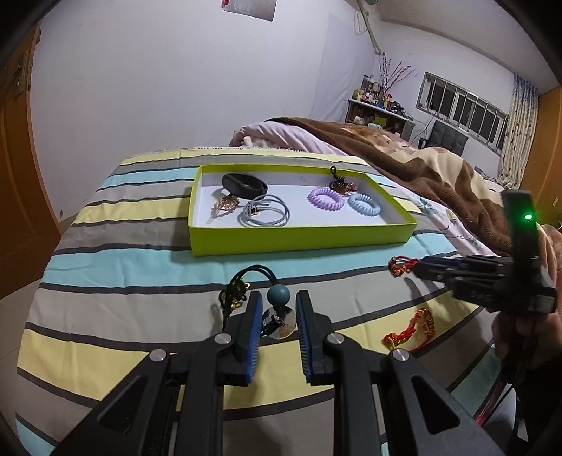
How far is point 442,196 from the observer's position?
578 mm

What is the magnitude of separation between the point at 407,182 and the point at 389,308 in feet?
2.135

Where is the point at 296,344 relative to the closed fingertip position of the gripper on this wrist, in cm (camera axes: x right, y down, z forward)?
(1.4, 4.2, 1.6)

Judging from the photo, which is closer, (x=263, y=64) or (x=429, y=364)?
(x=429, y=364)

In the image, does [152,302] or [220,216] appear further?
[220,216]

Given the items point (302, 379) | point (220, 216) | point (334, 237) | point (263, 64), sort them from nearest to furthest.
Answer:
point (302, 379), point (334, 237), point (220, 216), point (263, 64)

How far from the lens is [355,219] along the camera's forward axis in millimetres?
286

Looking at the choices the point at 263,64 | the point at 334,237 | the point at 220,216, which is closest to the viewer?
the point at 334,237

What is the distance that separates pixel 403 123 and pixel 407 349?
248.1cm

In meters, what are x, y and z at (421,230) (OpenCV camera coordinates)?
(0.229, -0.017, 0.290)

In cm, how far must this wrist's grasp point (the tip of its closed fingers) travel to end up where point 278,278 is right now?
6.1

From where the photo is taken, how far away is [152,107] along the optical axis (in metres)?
0.855

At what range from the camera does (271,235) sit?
19.6 cm

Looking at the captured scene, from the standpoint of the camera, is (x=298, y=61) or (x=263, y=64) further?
(x=298, y=61)

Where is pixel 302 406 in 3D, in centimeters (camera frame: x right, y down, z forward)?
(1.7, 10.8, 11.0)

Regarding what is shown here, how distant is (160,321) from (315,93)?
2.077m

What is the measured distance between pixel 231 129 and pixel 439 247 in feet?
4.651

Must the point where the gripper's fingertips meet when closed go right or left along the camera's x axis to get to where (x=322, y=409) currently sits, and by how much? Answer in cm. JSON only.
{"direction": "right", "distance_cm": 3.0}

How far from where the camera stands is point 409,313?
178 mm

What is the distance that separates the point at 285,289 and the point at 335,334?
47 mm

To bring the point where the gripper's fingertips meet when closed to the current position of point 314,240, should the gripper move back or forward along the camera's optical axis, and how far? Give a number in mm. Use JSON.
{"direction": "forward", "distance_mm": 84}

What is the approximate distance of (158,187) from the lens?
0.283m

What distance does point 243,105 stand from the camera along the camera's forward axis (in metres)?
1.251

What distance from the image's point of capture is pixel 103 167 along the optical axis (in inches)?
33.43

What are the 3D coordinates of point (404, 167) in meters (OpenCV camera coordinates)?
(0.455, -0.264, 0.648)

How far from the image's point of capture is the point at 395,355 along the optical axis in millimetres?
62

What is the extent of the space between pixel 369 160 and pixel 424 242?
0.502 metres
